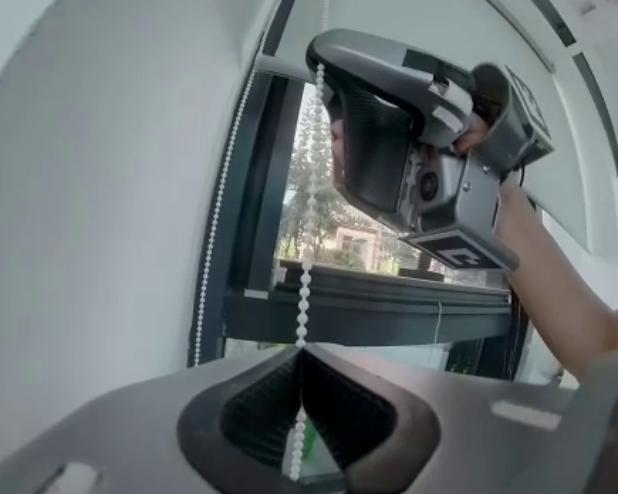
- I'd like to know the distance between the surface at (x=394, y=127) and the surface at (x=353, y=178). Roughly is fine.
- Approx. 2 inches
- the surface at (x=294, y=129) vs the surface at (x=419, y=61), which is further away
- The surface at (x=294, y=129)
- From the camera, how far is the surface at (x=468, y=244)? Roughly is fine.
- Approx. 4 inches
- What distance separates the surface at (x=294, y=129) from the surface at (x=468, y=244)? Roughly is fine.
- Approx. 11 inches
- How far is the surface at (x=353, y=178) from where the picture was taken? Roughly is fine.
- Approx. 6 inches
